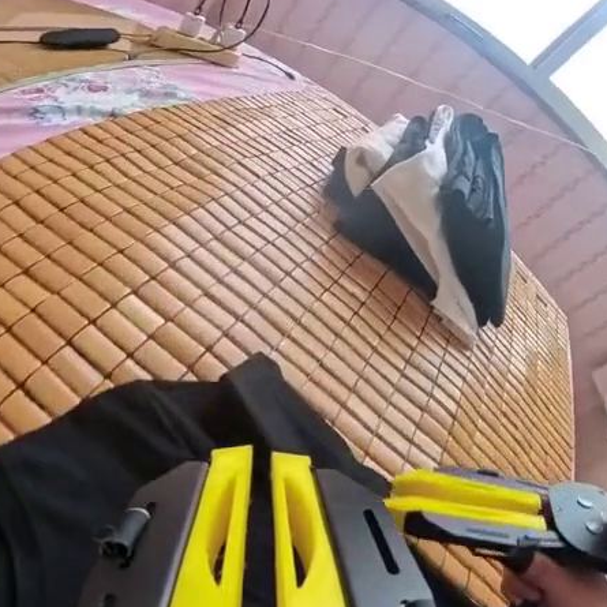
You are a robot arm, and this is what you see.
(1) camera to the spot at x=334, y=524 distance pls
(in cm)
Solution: approximately 7.9 cm
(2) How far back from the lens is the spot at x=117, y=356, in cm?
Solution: approximately 27.7 cm
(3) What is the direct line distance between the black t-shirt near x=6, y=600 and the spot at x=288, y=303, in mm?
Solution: approximately 358 mm
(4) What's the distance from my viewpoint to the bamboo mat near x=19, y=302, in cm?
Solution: approximately 26.5 cm
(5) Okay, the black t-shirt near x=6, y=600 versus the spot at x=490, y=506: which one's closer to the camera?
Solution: the black t-shirt near x=6, y=600
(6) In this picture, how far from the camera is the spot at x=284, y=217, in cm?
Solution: approximately 51.2 cm
